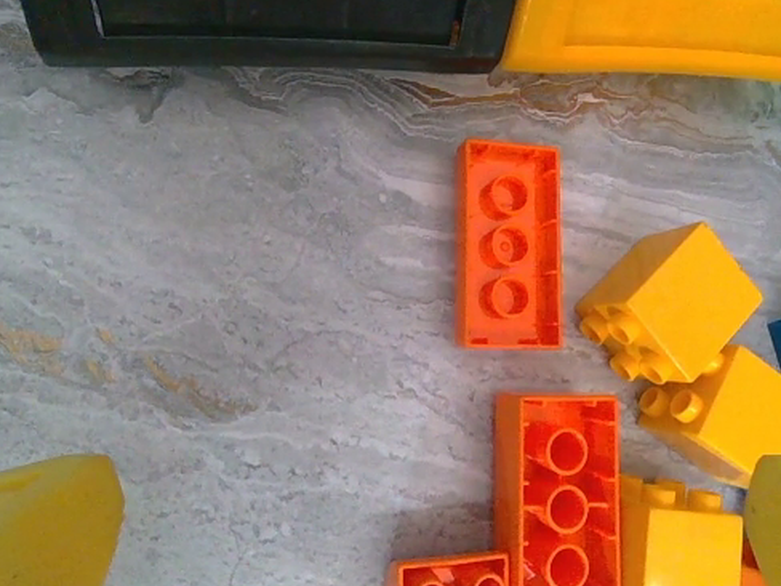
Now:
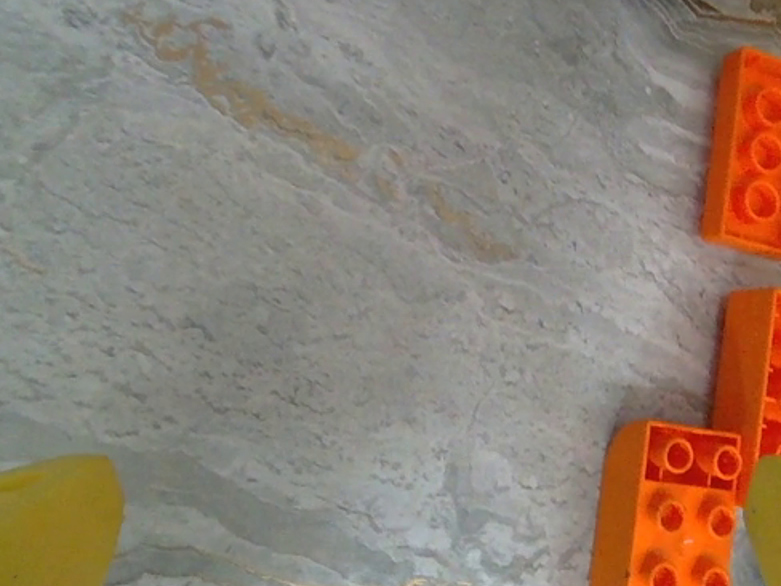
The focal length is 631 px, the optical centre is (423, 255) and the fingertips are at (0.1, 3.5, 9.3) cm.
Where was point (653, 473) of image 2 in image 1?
out of view
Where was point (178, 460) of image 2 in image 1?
out of view
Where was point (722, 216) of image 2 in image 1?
[466, 325]
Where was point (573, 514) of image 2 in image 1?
out of view
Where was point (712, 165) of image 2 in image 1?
[460, 265]
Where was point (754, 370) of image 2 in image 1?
[514, 482]
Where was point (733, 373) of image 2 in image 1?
[503, 483]
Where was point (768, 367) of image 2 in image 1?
[523, 480]
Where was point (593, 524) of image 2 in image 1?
out of view
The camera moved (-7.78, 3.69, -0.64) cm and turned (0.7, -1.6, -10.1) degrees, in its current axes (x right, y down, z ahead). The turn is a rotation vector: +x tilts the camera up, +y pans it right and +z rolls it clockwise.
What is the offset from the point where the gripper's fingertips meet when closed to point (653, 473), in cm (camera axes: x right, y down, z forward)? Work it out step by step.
In image 1: out of view, so can't triangulate
Estimated depth ≈ 17.3 cm
Right of the camera = (x − centre x) × depth ÷ focal length = (653 − 423) × 17.3 ÷ 631 = 6.3 cm
Down from the camera = (y − centre y) × depth ÷ focal length = (473 − 255) × 17.3 ÷ 631 = 6.0 cm
Offset = (right, down, depth) − fingertips = (6.3, 6.0, 17.3) − (0.1, 3.5, 9.3) = (6.2, 2.5, 8.0) cm
Is that point where the fingertips would close? no
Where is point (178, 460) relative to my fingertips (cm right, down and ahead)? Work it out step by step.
In image 1: out of view, so can't triangulate
Estimated depth ≈ 15.7 cm
Right of the camera = (x − centre x) × depth ÷ focal length = (178 − 423) × 15.7 ÷ 631 = -6.1 cm
Down from the camera = (y − centre y) × depth ÷ focal length = (460 − 255) × 15.7 ÷ 631 = 5.1 cm
Offset = (right, down, depth) − fingertips = (-6.1, 5.1, 15.7) − (0.1, 3.5, 9.3) = (-6.2, 1.6, 6.4) cm
Is that point where the fingertips would close? no
